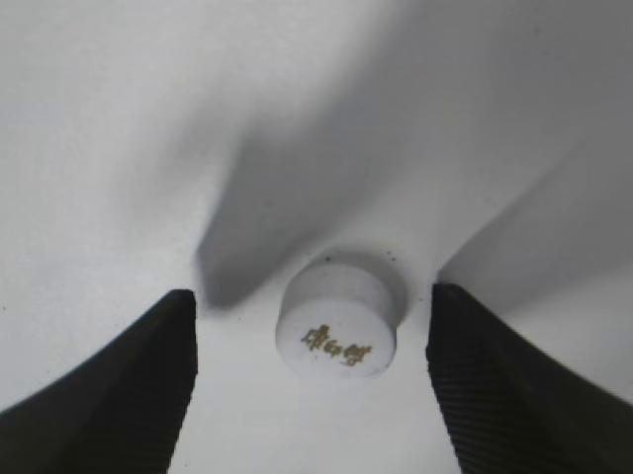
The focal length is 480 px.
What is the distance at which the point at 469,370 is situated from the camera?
0.095m

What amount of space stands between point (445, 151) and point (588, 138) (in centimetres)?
3.0

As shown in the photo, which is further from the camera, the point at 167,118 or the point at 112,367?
the point at 167,118

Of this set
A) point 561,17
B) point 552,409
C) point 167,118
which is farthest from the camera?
point 167,118

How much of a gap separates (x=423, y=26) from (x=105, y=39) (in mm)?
71

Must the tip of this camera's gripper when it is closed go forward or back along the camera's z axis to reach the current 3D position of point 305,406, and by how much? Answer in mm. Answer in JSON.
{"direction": "forward", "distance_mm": 38}

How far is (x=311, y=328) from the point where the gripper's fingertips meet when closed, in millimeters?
2

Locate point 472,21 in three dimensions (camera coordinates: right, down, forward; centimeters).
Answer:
(3.1, -4.0, 9.9)

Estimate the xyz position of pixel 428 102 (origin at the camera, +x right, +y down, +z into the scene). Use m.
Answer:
(0.024, -0.026, 0.108)

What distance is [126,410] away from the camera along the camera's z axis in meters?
0.079

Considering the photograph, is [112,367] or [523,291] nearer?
[112,367]

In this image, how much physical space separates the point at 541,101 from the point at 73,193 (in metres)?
0.119

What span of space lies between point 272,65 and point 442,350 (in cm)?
7.4

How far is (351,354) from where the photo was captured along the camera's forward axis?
124 millimetres

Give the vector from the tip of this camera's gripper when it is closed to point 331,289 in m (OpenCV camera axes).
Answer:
(0.004, -0.008, 0.000)

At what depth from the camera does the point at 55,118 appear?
0.122 m

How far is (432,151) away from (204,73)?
5.6 cm

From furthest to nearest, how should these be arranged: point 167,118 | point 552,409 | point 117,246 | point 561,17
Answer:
1. point 117,246
2. point 167,118
3. point 561,17
4. point 552,409

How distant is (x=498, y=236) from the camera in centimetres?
12.2

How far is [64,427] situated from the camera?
0.066 meters

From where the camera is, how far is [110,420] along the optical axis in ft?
0.239

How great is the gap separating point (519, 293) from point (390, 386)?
1.93 inches

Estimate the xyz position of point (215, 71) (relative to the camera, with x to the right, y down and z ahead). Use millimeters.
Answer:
(-24, -34, 111)

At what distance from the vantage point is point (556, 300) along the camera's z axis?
12.8 cm

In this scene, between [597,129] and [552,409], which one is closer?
[552,409]

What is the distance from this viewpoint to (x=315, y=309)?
120 mm

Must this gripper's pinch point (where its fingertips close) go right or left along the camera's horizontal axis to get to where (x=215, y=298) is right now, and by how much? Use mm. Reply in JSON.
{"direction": "left", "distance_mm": 29}
